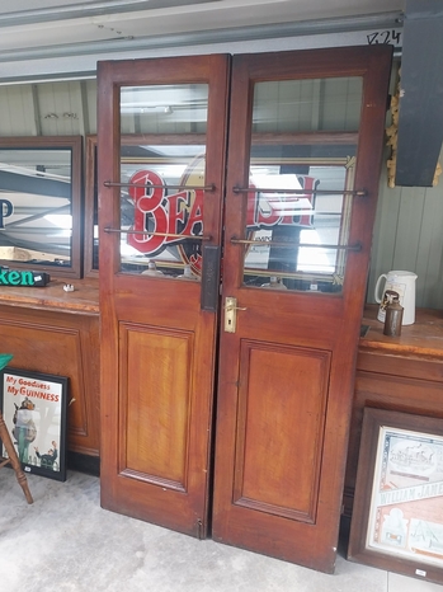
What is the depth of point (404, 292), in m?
1.893
